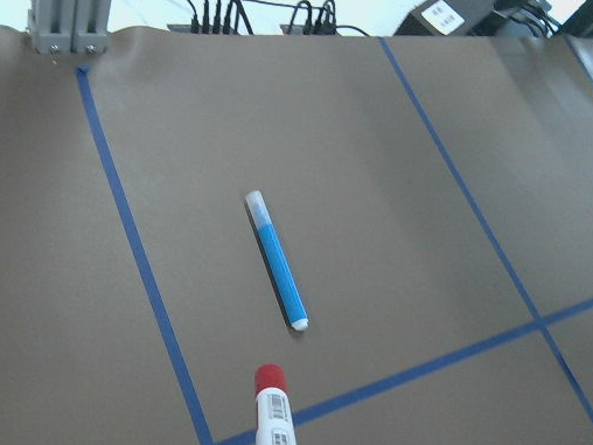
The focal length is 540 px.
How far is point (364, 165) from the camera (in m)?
0.592
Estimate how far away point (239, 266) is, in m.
0.476
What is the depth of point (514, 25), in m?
0.893
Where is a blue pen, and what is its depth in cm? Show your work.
Location: (267, 236)
Opposite edges: (252, 191), (302, 329)
Size in pixels = √((302 − 252)² + (329 − 191)²) = 147 px
Real size ≈ 13.7 cm
Distance from the camera = focal length × real size / size in pixels = 540 × 13.7 / 147 = 50.3 cm
